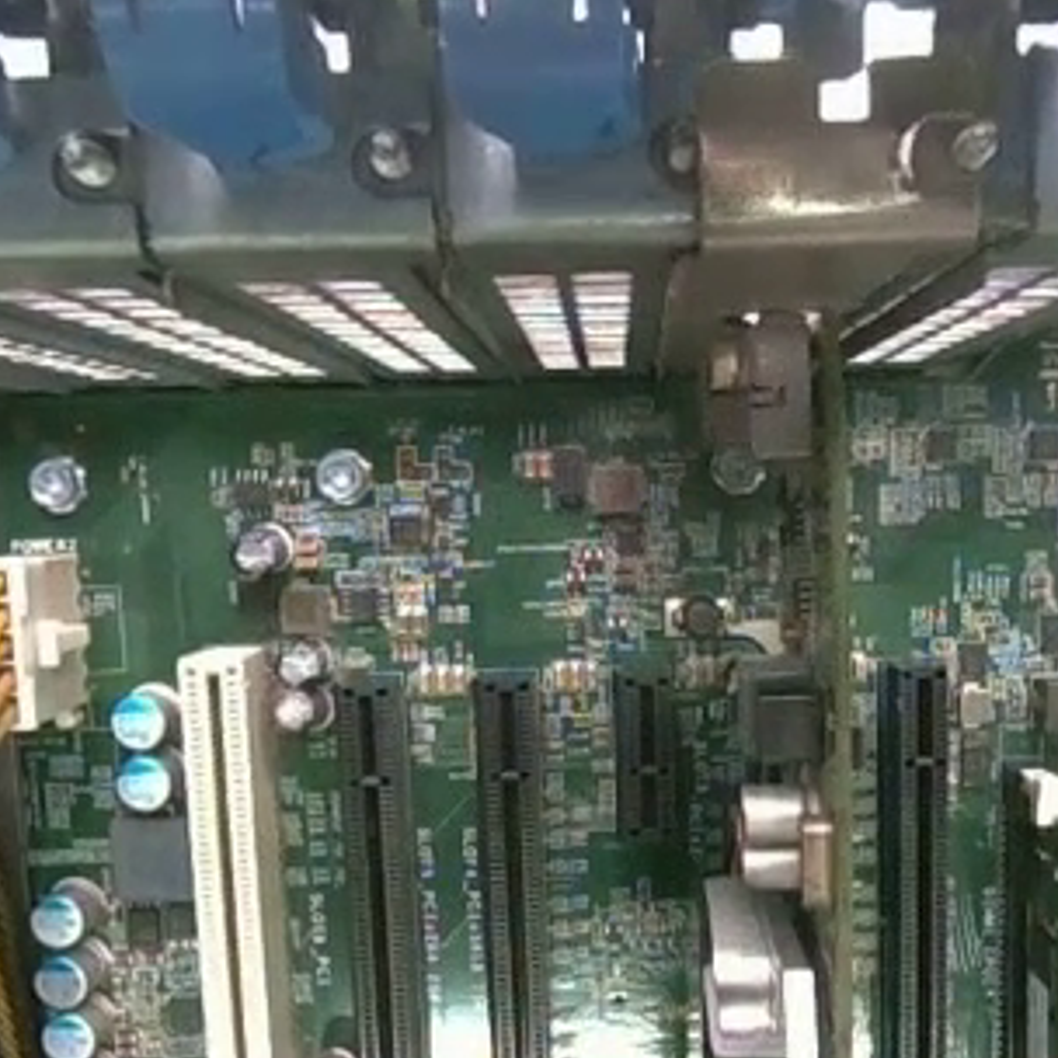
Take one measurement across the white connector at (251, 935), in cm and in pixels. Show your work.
True size ≈ 1.2 cm
Opposite edges: (199, 939), (286, 933)
Size in pixels = √((286 − 199)² + (939 − 933)²) = 87 px
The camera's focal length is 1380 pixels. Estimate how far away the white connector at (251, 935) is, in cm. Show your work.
Distance from the camera = focal length × true size ÷ size in pixels = 1380 × 1.2 ÷ 87 = 19.0 cm
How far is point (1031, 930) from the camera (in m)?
0.208
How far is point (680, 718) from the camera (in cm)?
21.1
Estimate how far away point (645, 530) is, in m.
0.207
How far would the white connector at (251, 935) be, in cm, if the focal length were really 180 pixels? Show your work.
Distance from the camera = focal length × true size ÷ size in pixels = 180 × 1.2 ÷ 87 = 2.5 cm
